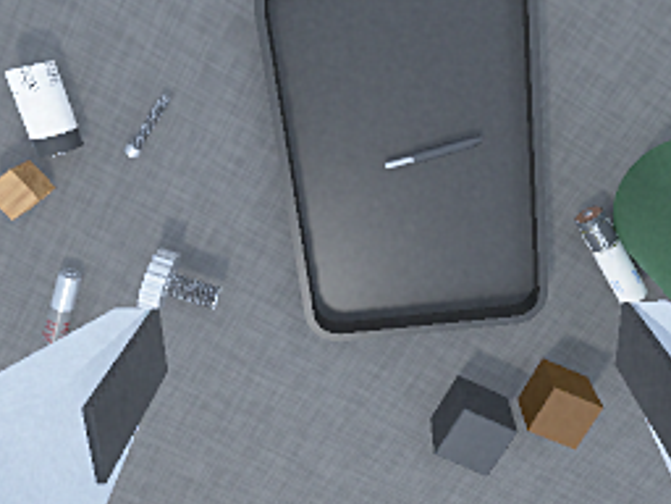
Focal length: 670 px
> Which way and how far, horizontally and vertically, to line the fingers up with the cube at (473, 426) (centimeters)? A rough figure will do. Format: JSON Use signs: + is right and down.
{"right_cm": 5, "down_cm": 20}
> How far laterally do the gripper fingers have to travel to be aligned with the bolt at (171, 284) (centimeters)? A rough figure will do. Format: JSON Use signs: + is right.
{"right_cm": -13}
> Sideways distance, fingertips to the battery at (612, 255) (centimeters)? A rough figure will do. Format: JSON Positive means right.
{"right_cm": 14}
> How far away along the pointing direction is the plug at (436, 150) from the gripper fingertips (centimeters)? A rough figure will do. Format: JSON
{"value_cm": 28}
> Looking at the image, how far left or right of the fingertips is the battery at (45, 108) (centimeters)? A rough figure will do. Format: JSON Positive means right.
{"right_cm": -19}
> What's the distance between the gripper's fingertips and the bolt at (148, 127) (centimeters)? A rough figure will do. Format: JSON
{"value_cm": 31}
